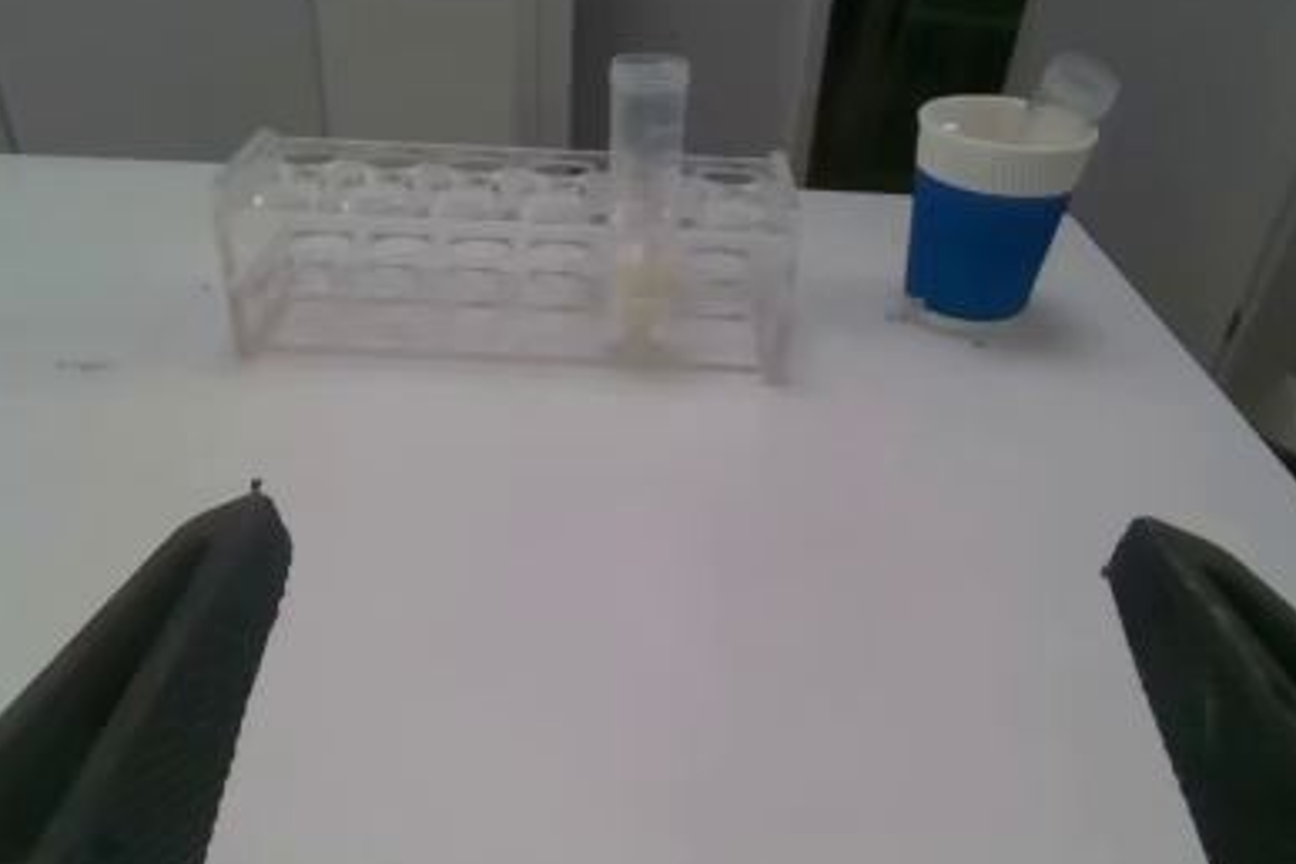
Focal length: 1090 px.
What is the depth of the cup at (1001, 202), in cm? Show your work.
Real size ~ 10.4 cm
Edges: (991, 323), (1010, 99)
Size in pixels = sqrt((1010 - 991)**2 + (323 - 99)**2) = 225 px
Distance from the camera = focal length * real size / size in pixels = 1090 * 10.4 / 225 = 50.4 cm
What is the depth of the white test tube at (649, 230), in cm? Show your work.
Real size ~ 11.1 cm
Edges: (649, 55), (649, 339)
Size in pixels = 339 - 55 = 284 px
Distance from the camera = focal length * real size / size in pixels = 1090 * 11.1 / 284 = 42.6 cm
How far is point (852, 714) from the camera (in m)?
0.315
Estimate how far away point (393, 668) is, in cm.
32.4
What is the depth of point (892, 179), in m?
2.659
